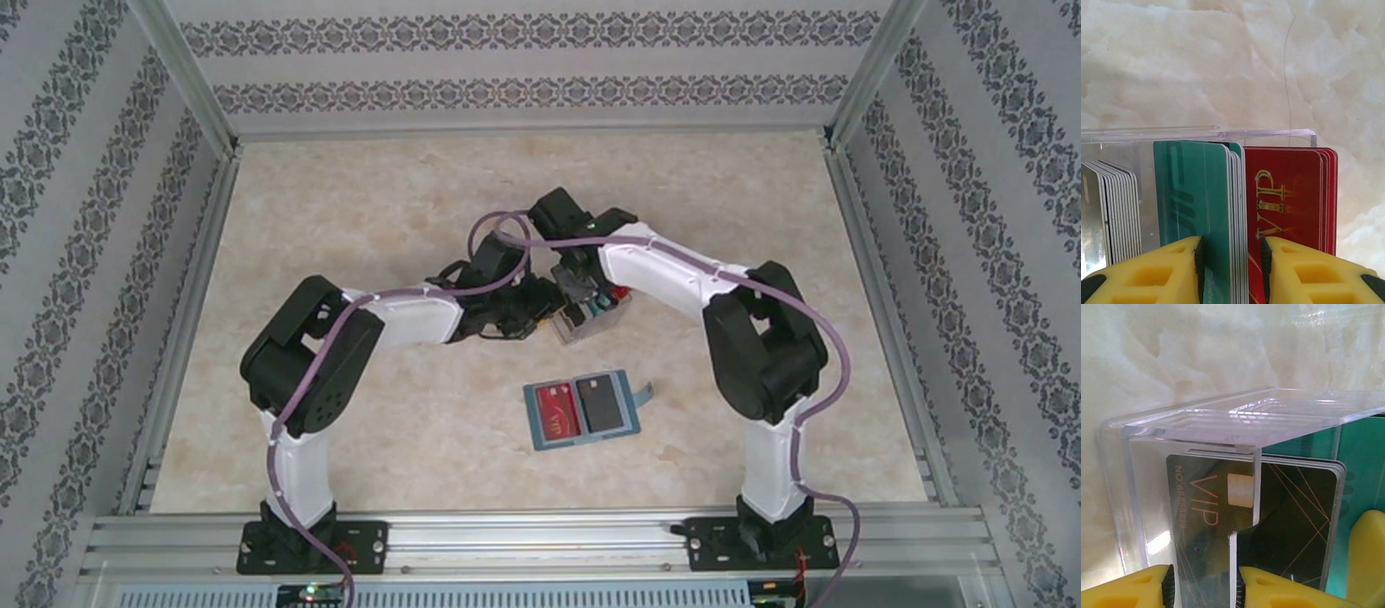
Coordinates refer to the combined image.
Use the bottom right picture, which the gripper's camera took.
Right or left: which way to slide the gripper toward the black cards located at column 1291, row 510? right
